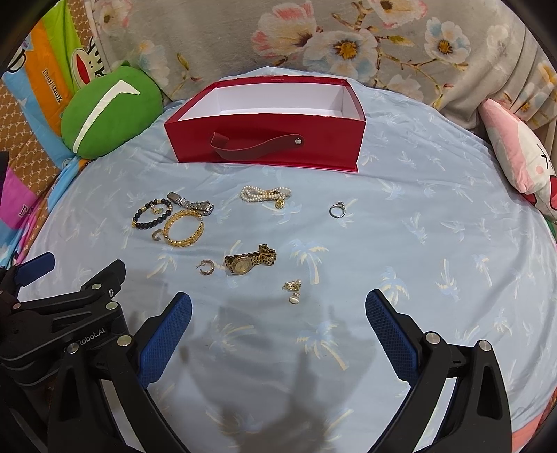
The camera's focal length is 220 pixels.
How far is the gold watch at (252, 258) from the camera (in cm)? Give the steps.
Physical size ~ 5.5 cm
Endpoints: (226, 267), (275, 251)
Size in pixels = sqrt((275 - 226)**2 + (267 - 251)**2) = 52 px
Depth = focal length * physical size / size in pixels = 220 * 5.5 / 52 = 23.3 cm
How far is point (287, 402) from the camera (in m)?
0.14
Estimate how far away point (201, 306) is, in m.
0.20
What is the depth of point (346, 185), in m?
0.30
